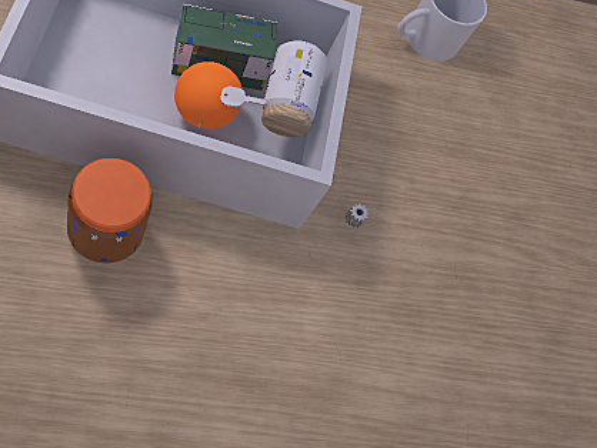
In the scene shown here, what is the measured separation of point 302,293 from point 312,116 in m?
0.205

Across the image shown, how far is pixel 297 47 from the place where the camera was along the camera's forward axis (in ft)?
2.898

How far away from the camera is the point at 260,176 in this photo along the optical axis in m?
0.821

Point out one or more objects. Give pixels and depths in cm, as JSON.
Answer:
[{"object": "box", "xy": [226, 43], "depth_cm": 90.6}, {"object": "mug", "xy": [436, 27], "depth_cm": 103.3}, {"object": "jar", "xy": [109, 210], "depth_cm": 75.4}]

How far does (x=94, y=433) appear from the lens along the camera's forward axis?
76.4cm

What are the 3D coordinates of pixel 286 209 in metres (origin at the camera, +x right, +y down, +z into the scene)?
(-0.014, -0.017, 0.879)

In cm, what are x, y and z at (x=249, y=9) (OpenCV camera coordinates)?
(-6.2, -27.3, 94.7)

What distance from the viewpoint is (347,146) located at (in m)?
0.987

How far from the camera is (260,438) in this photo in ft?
2.654

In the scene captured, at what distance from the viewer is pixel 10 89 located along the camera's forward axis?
0.752m

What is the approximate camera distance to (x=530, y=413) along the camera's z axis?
2.985 ft

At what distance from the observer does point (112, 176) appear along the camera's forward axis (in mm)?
769

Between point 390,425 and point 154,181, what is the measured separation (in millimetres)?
378
